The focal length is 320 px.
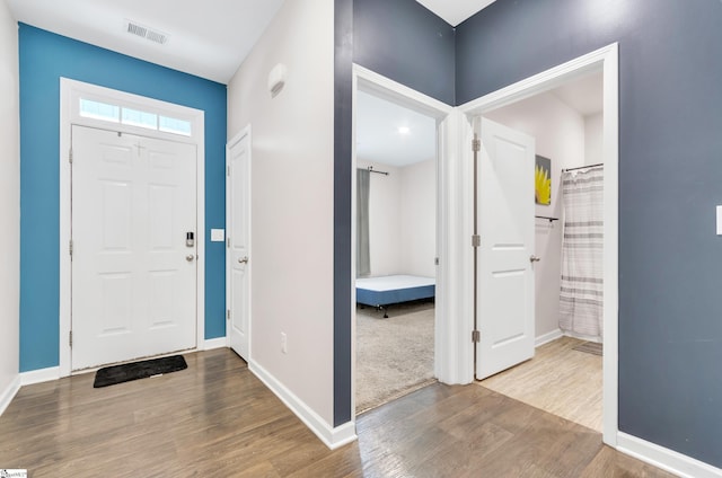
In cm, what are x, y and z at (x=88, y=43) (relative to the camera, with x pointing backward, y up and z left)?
(-266, 162, 226)

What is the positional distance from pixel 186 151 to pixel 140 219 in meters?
0.77

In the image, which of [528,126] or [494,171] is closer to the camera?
[494,171]

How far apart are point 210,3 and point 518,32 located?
82.9 inches

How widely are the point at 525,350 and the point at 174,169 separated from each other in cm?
360

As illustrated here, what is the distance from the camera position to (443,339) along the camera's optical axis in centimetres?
242

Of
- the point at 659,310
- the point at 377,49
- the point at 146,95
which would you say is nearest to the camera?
the point at 659,310

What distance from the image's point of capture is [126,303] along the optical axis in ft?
9.30

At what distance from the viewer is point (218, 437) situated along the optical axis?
177cm

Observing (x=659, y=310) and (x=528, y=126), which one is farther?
(x=528, y=126)

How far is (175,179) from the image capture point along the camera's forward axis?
3.06 metres

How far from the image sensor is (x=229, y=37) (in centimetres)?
261

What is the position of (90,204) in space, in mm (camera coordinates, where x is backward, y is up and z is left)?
(-2680, 287, 2250)

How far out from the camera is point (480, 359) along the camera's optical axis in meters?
2.45

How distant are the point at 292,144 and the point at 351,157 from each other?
1.81ft

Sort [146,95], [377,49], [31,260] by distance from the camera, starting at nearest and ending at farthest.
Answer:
1. [377,49]
2. [31,260]
3. [146,95]

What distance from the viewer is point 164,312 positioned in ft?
9.88

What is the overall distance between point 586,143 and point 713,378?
11.1 feet

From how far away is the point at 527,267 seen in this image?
2.82 m

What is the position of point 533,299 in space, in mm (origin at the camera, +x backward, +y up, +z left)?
(-2865, -537, -1532)

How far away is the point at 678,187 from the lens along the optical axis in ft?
4.85

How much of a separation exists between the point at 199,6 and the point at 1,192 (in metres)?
1.78

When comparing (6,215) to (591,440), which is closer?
(591,440)
